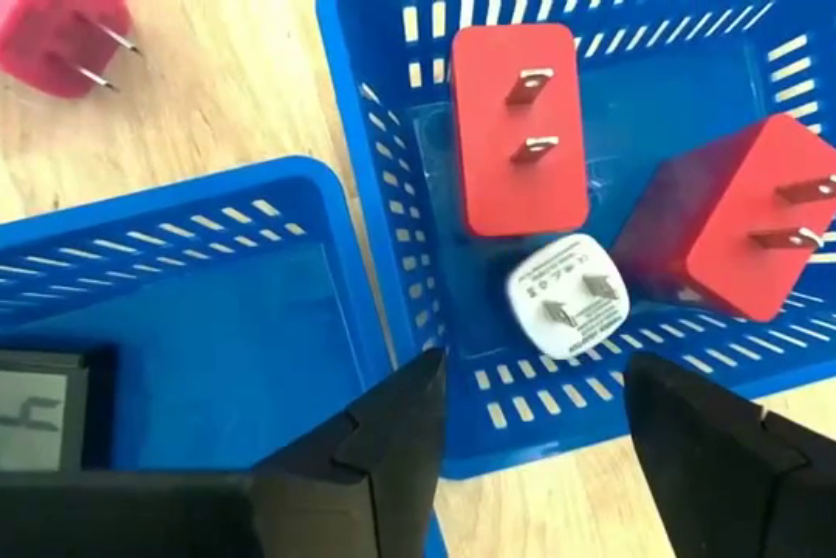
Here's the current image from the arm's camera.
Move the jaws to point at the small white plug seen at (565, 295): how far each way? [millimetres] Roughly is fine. 10 to the right, then 8 up
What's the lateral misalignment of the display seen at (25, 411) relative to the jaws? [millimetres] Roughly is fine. 143 to the left
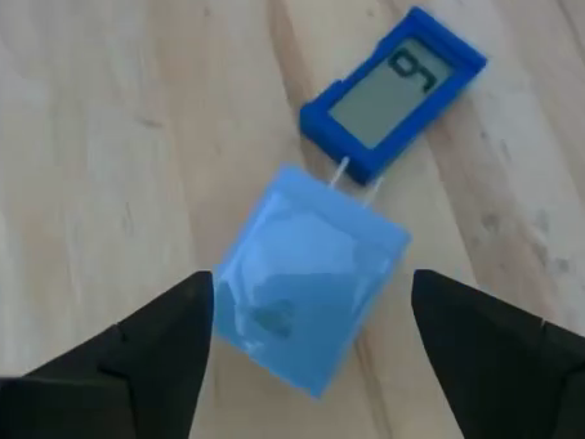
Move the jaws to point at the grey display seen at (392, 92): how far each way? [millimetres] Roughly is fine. 33 to the right, then 45 up
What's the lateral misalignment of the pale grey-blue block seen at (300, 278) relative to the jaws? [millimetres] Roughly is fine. 2 to the left
